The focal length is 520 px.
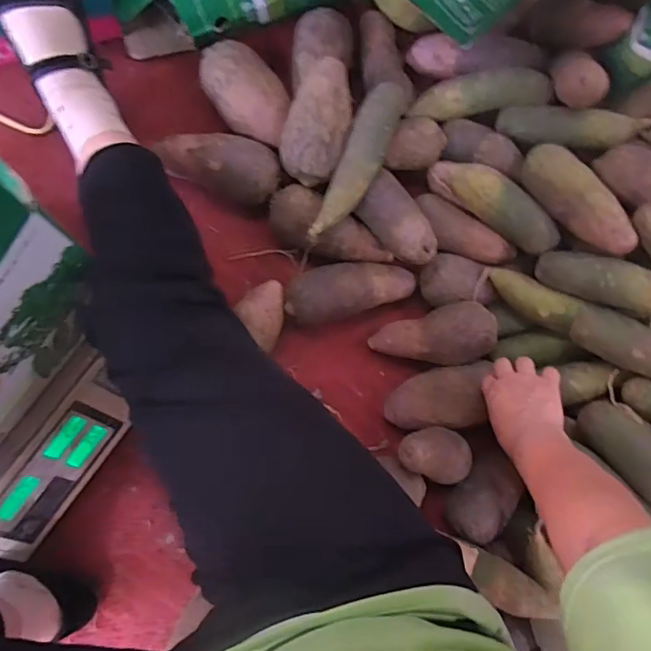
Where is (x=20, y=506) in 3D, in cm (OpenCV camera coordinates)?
(-36.2, 21.5, 61.0)

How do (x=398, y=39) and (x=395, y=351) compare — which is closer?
(x=395, y=351)

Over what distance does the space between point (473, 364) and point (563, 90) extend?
1.245ft

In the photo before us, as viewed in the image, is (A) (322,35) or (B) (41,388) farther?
(A) (322,35)

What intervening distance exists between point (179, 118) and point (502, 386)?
1.981 feet

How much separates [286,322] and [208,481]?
1.014 feet

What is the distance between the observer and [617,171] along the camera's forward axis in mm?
649

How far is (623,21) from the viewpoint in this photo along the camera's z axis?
2.302 ft

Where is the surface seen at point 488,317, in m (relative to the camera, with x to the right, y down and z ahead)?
(0.215, -0.011, 0.677)

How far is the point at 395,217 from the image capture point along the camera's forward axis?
2.172 feet

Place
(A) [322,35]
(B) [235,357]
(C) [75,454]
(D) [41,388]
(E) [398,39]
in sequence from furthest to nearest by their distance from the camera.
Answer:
(E) [398,39], (A) [322,35], (C) [75,454], (D) [41,388], (B) [235,357]

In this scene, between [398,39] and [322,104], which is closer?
[322,104]

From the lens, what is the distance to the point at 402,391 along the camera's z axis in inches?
28.17

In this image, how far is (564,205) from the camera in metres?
0.66

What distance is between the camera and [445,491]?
0.70m

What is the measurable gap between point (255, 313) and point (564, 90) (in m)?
0.50

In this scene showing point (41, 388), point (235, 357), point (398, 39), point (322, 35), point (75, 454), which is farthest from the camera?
point (398, 39)

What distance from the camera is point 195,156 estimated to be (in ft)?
2.19

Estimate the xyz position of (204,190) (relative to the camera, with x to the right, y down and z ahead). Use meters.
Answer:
(-0.161, -0.179, 0.694)

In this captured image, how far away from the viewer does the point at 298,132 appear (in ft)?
2.15

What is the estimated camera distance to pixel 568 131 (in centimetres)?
69.2

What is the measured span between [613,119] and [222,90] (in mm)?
517

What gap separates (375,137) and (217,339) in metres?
0.37
